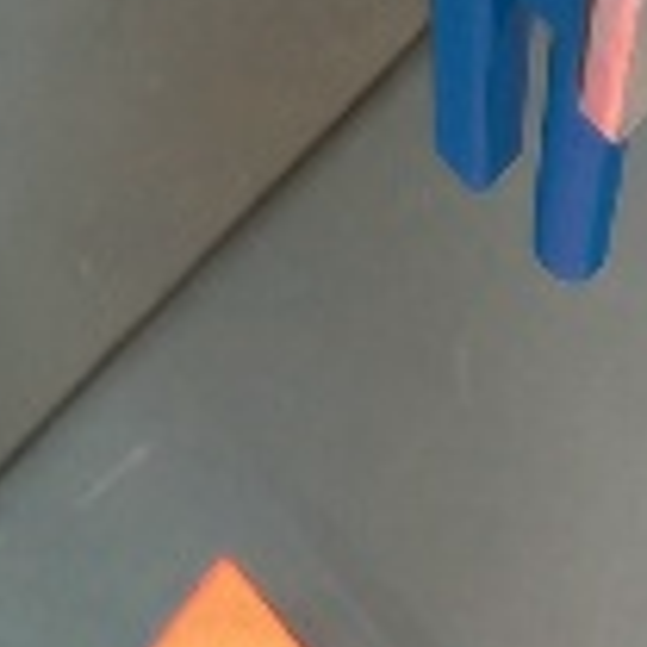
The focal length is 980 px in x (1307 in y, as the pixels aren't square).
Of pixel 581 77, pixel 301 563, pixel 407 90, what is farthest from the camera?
pixel 407 90

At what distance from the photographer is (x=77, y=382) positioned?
0.358 metres

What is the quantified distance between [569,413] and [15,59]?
21.0 cm

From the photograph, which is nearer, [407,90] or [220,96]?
[220,96]

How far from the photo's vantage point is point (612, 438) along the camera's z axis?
1.117 feet

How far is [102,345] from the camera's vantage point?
36.0cm

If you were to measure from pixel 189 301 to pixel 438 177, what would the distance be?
103 millimetres

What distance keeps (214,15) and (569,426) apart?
0.172m

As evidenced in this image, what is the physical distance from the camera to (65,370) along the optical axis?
0.355 m

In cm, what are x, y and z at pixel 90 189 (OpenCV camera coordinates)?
(-8.0, -3.6, 35.1)

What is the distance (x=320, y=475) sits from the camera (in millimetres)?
346

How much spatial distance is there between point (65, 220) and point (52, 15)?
53mm

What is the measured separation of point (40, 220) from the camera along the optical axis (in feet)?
1.132

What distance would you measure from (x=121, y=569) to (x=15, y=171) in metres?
0.105

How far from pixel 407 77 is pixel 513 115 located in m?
0.232

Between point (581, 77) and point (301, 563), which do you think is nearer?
point (581, 77)

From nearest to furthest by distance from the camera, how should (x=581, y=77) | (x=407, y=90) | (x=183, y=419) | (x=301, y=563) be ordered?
(x=581, y=77)
(x=301, y=563)
(x=183, y=419)
(x=407, y=90)

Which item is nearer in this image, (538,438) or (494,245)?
(538,438)

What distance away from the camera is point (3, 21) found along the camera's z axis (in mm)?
331

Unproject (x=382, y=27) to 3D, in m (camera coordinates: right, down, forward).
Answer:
(0.024, -0.092, 0.397)

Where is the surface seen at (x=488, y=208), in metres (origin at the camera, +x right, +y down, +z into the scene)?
(0.065, -0.034, 0.380)

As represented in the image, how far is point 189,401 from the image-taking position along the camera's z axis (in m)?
0.361

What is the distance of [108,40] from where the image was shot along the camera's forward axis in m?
0.347
